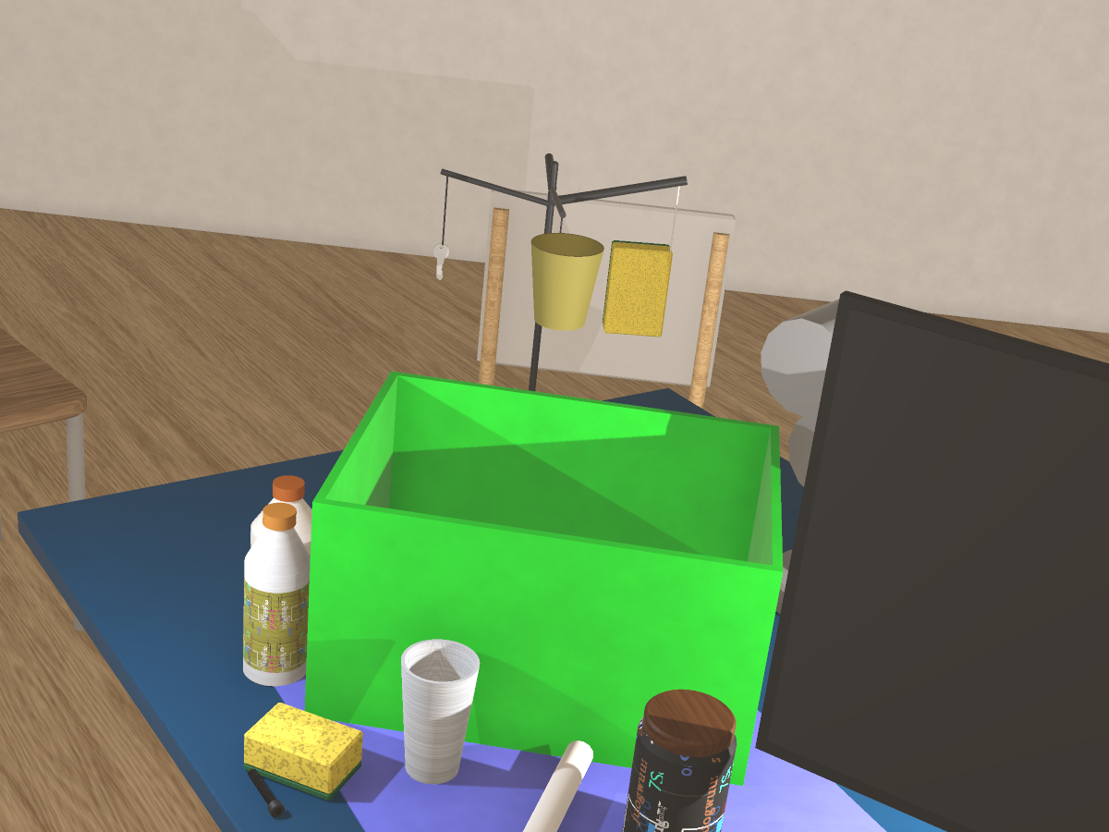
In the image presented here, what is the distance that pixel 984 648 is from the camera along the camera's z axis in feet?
3.427

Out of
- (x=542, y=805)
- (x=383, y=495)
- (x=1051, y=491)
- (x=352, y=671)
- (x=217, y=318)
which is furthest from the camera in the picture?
(x=217, y=318)

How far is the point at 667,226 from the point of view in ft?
8.476

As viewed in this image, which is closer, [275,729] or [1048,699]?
[1048,699]

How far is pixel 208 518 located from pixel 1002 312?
3660mm

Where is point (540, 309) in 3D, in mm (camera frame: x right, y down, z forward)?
(-15, -115, 1617)

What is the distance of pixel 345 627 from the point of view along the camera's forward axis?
52.17 inches

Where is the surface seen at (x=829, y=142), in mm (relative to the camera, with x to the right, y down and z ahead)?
(846, -840, 4638)

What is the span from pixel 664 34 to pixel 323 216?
1.219 metres

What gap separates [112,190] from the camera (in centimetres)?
483.2

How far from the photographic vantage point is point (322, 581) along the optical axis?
130.9cm

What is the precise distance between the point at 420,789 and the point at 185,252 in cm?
361.8

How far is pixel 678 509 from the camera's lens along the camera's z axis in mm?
1564

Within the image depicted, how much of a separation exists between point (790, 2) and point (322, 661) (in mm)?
3567

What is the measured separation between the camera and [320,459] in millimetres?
1843

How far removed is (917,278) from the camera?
15.741 feet

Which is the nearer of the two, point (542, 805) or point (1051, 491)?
point (1051, 491)
